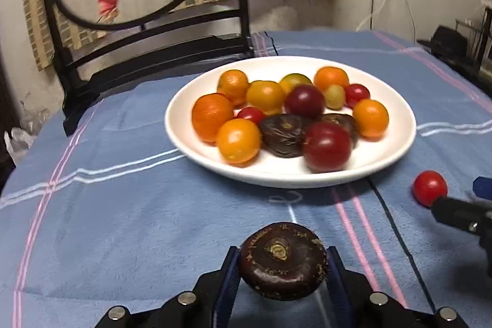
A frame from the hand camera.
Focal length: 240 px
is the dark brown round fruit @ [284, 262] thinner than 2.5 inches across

yes

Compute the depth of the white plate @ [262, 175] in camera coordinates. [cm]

14.9 centimeters

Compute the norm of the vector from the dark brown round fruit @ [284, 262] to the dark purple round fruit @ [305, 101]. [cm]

15.6 centimeters

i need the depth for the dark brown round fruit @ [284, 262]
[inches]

4.2 inches

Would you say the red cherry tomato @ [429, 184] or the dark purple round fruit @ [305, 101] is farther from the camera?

the dark purple round fruit

